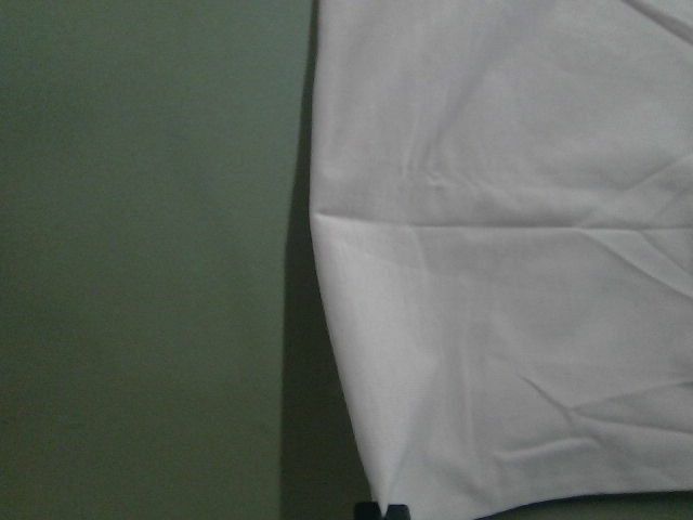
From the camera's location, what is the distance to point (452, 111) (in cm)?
26.0

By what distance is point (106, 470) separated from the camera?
214mm

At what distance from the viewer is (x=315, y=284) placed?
239mm

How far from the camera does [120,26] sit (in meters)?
0.227

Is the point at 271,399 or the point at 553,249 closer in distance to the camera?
the point at 271,399

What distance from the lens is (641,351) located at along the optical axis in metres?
0.274

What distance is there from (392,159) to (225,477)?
16.8 cm

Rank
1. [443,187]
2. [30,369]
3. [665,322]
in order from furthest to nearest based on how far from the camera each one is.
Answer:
1. [665,322]
2. [443,187]
3. [30,369]

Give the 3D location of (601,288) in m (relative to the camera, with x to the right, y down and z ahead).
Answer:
(0.138, 0.014, 0.273)

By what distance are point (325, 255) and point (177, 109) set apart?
9.5cm

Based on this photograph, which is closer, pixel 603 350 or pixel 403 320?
pixel 403 320

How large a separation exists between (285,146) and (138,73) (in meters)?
0.073

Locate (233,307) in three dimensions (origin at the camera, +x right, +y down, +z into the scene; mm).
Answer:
(-52, 20, 230)

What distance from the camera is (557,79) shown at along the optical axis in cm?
27.6

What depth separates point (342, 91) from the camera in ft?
0.812

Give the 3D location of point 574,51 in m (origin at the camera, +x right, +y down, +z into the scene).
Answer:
(0.127, -0.118, 0.280)

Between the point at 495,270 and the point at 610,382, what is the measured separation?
8.7cm

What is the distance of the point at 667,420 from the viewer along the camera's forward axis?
0.267 metres

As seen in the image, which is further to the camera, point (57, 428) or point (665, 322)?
point (665, 322)

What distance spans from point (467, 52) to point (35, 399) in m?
0.262

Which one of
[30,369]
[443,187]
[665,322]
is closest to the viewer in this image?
[30,369]

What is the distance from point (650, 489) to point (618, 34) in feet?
0.826

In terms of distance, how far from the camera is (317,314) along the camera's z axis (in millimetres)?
239
